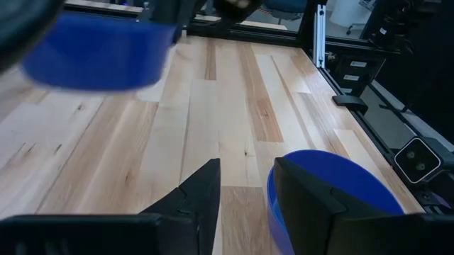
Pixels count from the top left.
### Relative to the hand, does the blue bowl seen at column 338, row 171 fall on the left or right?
right

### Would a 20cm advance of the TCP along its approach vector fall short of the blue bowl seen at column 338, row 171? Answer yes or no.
no

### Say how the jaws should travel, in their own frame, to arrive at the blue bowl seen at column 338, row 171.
right: 10.6cm; down: 7.0cm; forward: 11.9cm

